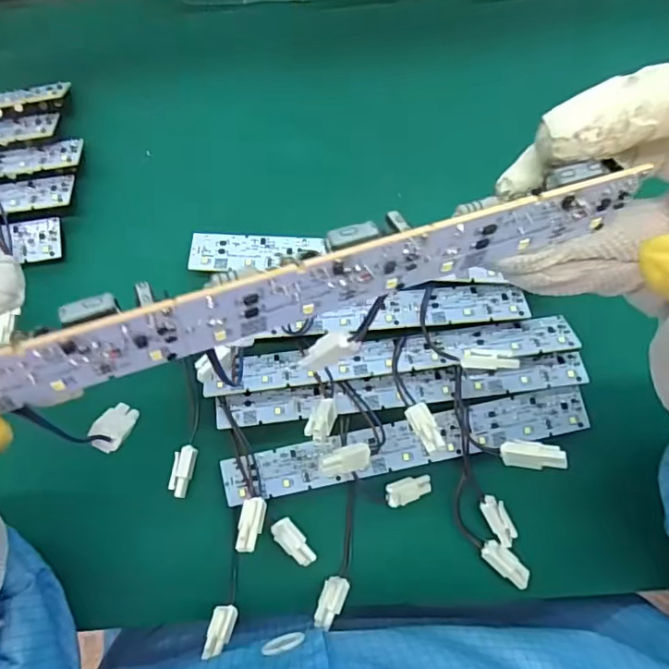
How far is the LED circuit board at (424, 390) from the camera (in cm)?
28.9
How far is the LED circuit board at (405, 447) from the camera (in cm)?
29.0
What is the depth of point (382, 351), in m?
0.281
